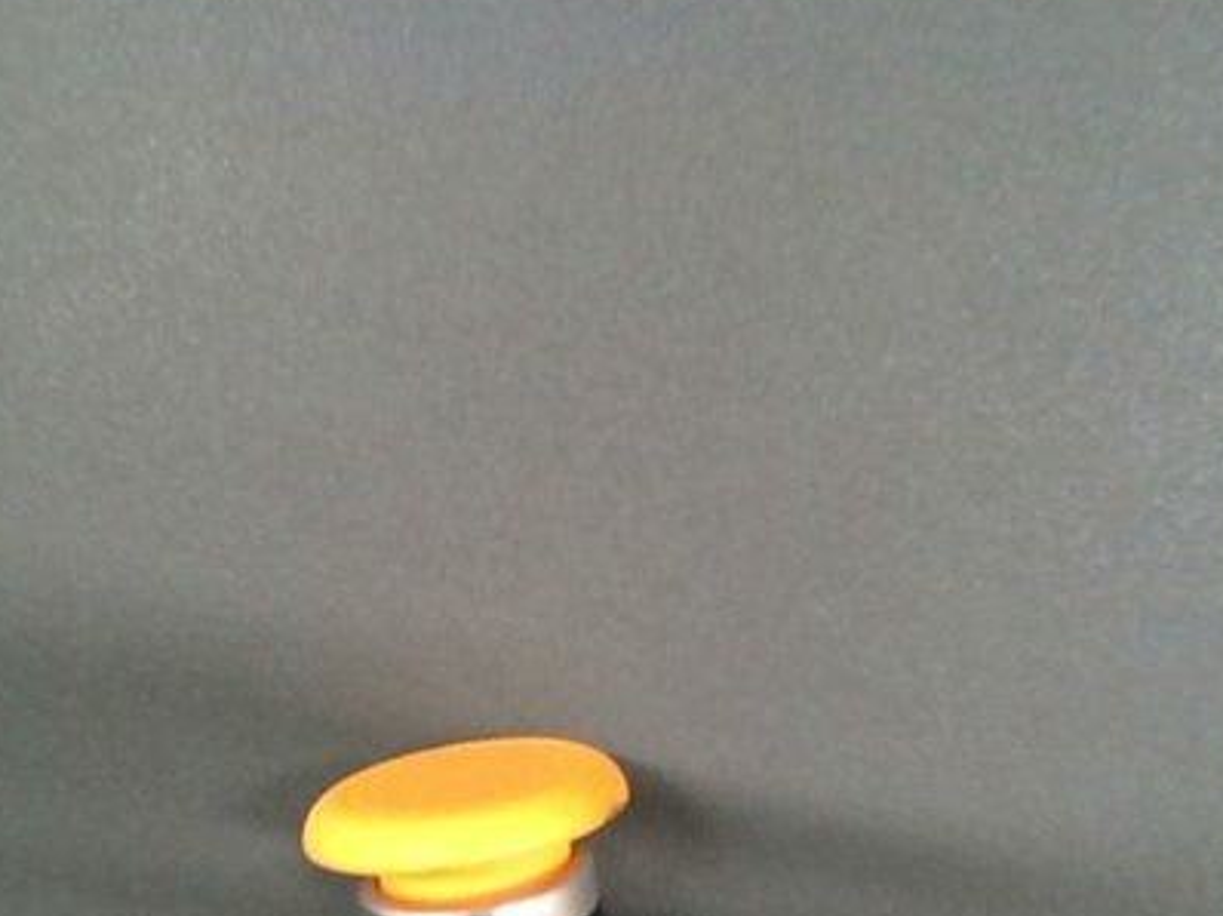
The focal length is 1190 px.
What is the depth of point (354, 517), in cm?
16.3
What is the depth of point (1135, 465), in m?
0.16
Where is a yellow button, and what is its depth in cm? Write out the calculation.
Position in the image: (462, 825)
Opposite edges: (309, 854), (626, 796)
Span in the image = √((626 − 309)² + (854 − 796)²) = 322 px
Actual span ≈ 4.0 cm
Depth = focal length × actual span ÷ span in the image = 1190 × 4.0 ÷ 322 = 14.8 cm
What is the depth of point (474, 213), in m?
0.16
